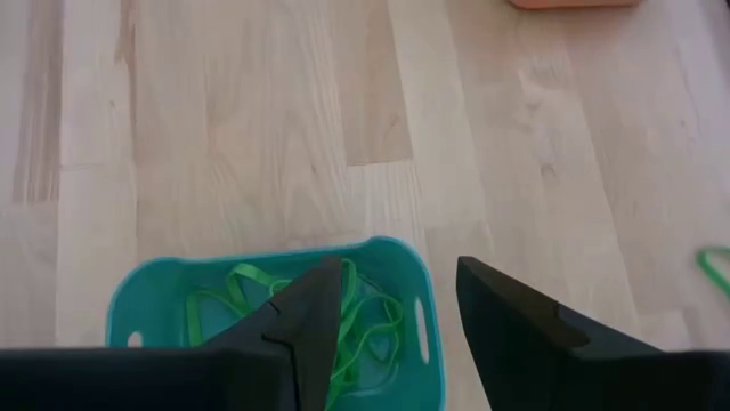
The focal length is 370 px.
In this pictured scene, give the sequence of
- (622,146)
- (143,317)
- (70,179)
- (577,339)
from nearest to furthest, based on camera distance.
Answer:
(577,339)
(143,317)
(70,179)
(622,146)

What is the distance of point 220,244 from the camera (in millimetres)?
239

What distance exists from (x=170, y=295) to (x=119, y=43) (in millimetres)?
184

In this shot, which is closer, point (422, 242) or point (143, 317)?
point (143, 317)

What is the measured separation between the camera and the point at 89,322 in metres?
0.22

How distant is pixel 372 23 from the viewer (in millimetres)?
282

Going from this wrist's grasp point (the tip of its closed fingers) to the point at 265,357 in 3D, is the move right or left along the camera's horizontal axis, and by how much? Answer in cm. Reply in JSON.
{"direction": "left", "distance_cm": 2.3}

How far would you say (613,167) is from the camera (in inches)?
10.93

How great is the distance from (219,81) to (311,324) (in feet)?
0.79

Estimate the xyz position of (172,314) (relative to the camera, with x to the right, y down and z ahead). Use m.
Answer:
(-0.114, 0.063, 0.216)

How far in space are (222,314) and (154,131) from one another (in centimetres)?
13.1

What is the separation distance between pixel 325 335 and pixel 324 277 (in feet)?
0.04

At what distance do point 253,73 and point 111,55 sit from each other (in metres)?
0.10

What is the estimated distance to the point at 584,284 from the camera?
25.7cm

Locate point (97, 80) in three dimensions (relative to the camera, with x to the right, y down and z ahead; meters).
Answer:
(-0.186, -0.087, 0.253)

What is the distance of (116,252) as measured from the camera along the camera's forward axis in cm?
23.2

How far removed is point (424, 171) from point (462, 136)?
4.0cm

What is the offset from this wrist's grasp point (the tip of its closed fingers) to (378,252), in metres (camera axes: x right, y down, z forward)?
(-0.005, 0.007, 0.099)

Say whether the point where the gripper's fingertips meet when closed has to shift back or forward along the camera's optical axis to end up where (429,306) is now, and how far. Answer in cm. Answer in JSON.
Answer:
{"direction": "forward", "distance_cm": 7.9}

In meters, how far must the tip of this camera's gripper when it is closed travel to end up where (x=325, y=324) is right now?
0.03

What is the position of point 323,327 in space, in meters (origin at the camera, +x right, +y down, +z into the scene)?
(-0.010, 0.026, 0.081)

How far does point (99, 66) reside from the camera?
255 mm

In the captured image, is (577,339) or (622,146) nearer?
(577,339)

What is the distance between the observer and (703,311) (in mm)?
261

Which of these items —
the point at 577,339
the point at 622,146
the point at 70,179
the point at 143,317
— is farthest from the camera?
the point at 622,146

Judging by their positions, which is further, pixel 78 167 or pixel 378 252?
pixel 78 167

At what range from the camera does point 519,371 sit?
0.07 metres
